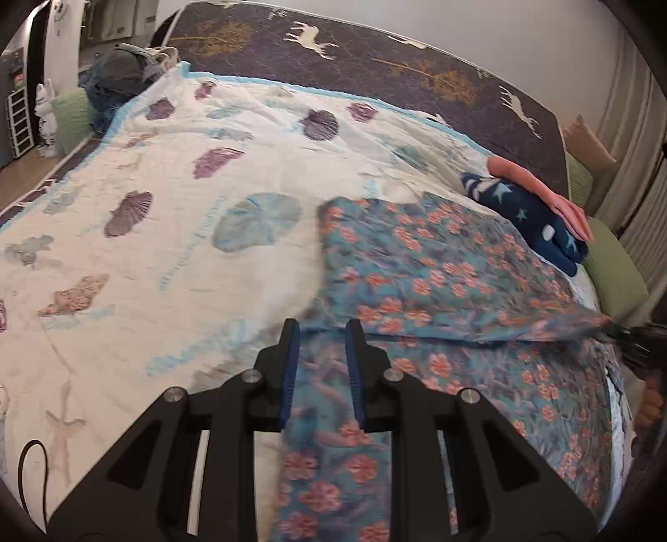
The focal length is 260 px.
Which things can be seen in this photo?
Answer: In view are a bed with a shell-print cover, floral fabric, a folded stack of cloth items, cushions, curtains, a bag and black gripper jaws.
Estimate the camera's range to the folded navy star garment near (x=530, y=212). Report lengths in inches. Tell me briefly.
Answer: It's roughly 13.4 inches from the lens.
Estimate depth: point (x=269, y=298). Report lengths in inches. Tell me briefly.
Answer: Approximately 7.6 inches.
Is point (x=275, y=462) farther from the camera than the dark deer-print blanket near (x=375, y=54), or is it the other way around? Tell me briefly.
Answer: Farther: the dark deer-print blanket near (x=375, y=54)
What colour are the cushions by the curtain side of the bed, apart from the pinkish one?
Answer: They are green.
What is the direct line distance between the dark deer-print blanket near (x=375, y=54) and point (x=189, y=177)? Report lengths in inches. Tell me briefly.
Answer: Roughly 34.3 inches in a straight line.
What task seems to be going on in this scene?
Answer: A piece of patterned fabric seems to be being folded on a bed.
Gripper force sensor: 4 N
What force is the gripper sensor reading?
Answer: 4 N
